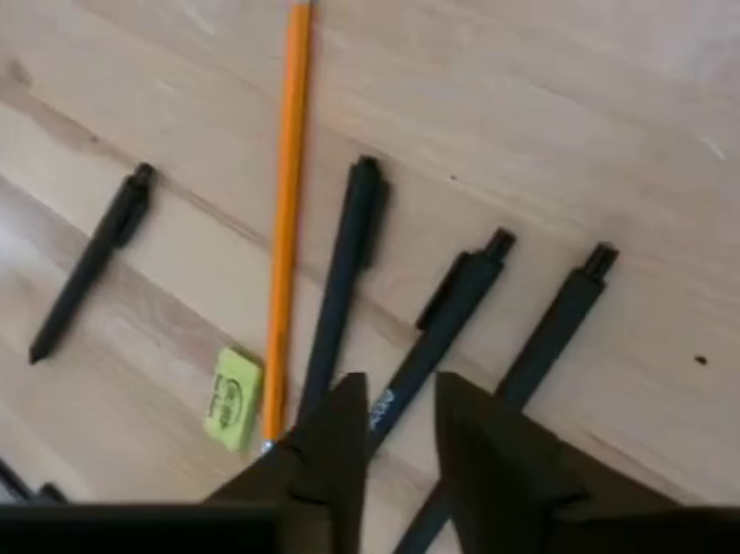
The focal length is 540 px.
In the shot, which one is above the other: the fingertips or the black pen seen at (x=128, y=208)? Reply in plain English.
In the shot, the black pen seen at (x=128, y=208) is above the fingertips.

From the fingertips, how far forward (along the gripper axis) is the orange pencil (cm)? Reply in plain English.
The orange pencil: 9.4 centimeters.

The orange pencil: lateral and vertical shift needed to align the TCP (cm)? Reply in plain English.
It needs 2.7 centimeters to the left and 5.8 centimeters up.

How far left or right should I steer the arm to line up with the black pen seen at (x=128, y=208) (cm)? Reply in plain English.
10.2 centimeters to the left.

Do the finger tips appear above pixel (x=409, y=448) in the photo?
Yes.

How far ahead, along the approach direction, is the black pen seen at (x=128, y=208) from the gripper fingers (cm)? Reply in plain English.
12.9 centimeters ahead.

